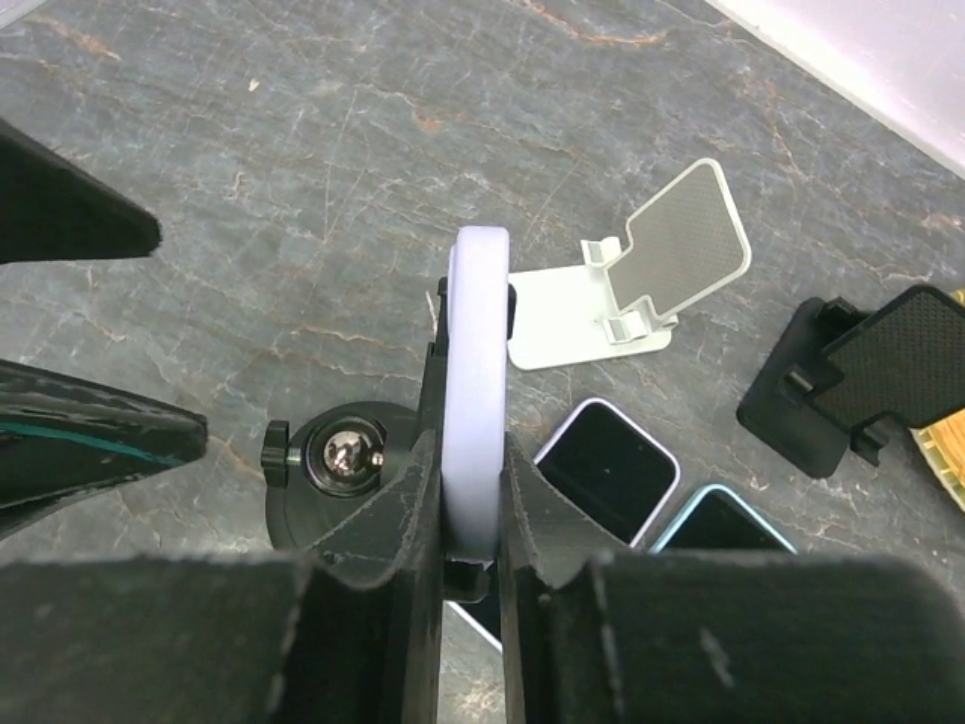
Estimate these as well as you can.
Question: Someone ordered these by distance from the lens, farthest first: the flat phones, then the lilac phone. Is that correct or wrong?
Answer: correct

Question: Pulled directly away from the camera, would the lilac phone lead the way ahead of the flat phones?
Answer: no

